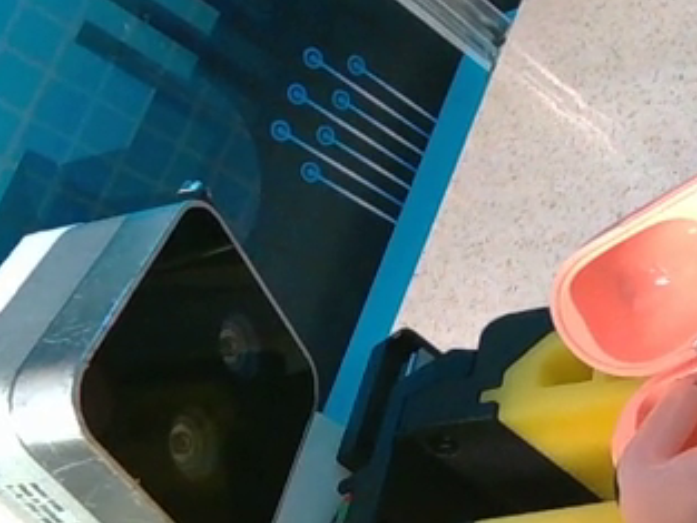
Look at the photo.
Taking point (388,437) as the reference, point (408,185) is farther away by 68.7 cm.
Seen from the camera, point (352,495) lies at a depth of 15.4 cm.
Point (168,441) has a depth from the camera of 11.3 cm.
